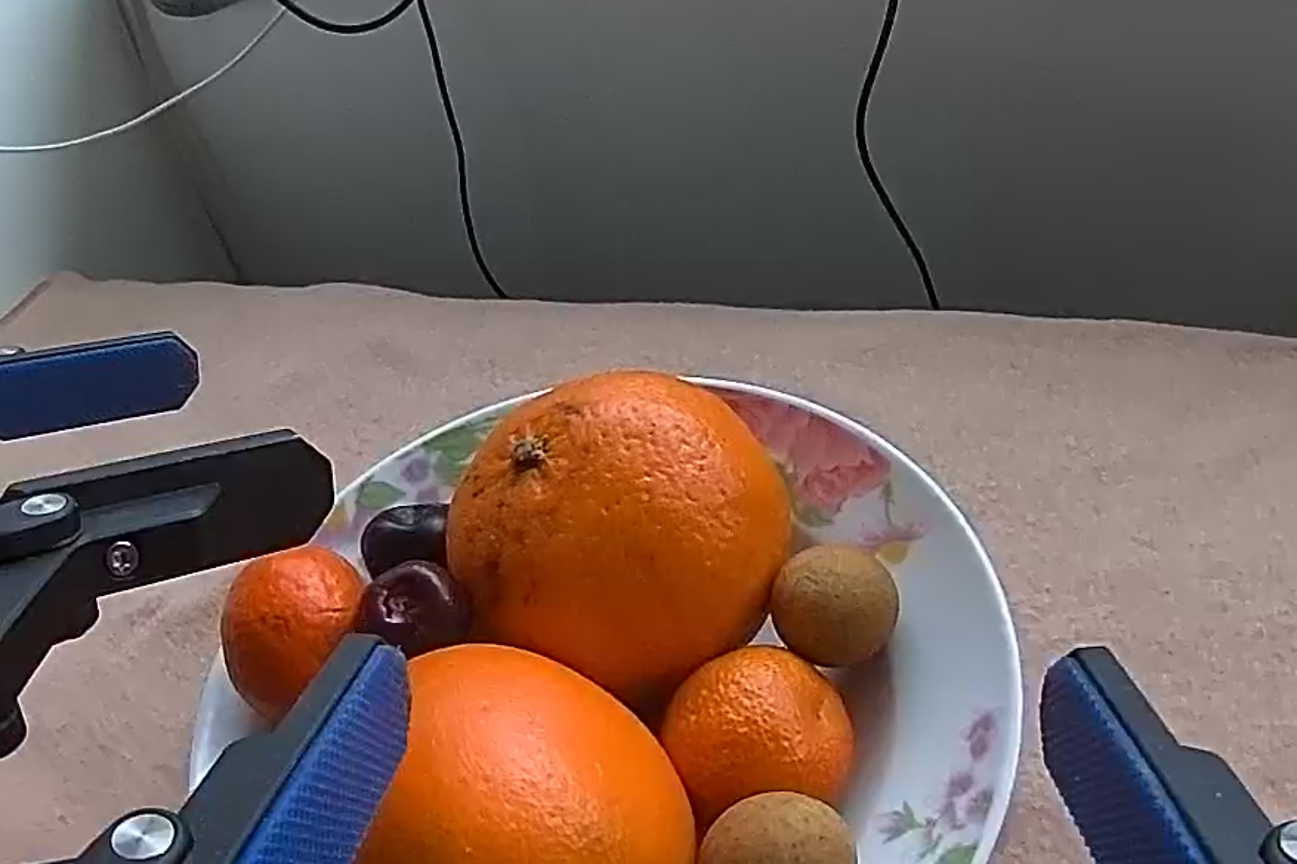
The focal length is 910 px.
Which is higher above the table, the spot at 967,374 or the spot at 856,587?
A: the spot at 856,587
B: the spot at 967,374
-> A
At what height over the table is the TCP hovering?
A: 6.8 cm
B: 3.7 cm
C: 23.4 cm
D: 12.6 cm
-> A
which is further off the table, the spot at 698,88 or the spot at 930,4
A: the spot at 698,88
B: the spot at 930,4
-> B
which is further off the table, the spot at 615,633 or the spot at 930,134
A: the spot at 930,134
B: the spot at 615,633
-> B
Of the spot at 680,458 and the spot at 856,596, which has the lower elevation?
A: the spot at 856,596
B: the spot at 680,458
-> A
